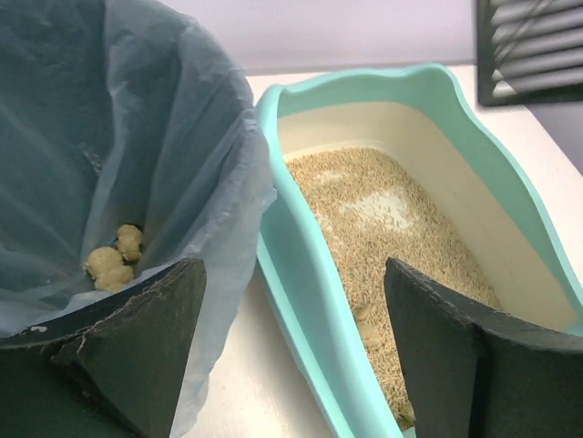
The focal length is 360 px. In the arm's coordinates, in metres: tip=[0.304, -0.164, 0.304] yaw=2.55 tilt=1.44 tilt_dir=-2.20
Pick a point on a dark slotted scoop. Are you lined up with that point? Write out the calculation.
Dark slotted scoop: pixel (529, 40)
Going straight down, the gripper lands at: (234, 375)
Offset right in the image ~ 0.147 m
Offset up in the image ~ 0.156 m
Image right, in the arm's axes = (cos(yaw), sin(yaw)) = (cos(2.55), sin(2.55)) = (-0.830, 0.558)
Image up, in the arm's axes = (-sin(yaw), cos(yaw)) = (-0.558, -0.830)
Move = offset right * image right + offset up * image up = 0.147 * (-0.830, 0.558) + 0.156 * (-0.558, -0.830) = (-0.209, -0.047) m
Target = tip + move = (0.304, -0.164) + (-0.209, -0.047) = (0.095, -0.211) m
Length of the move = sqrt((-0.209)**2 + (-0.047)**2) = 0.214 m
Lined up (within 0.02 m)? 0.214 >= 0.02, so no
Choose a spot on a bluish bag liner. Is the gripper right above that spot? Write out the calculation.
Bluish bag liner: pixel (128, 125)
Going straight down, the gripper lands at: (234, 375)
Offset right in the image ~ -0.110 m
Offset up in the image ~ 0.139 m
Image right, in the arm's axes = (cos(yaw), sin(yaw)) = (cos(2.55), sin(2.55)) = (-0.830, 0.558)
Image up, in the arm's axes = (-sin(yaw), cos(yaw)) = (-0.558, -0.830)
Move = offset right * image right + offset up * image up = -0.110 * (-0.830, 0.558) + 0.139 * (-0.558, -0.830) = (0.014, -0.177) m
Target = tip + move = (0.304, -0.164) + (0.014, -0.177) = (0.318, -0.341) m
Length of the move = sqrt(0.014**2 + (-0.177)**2) = 0.178 m
Lined up (within 0.02 m)? 0.178 >= 0.02, so no
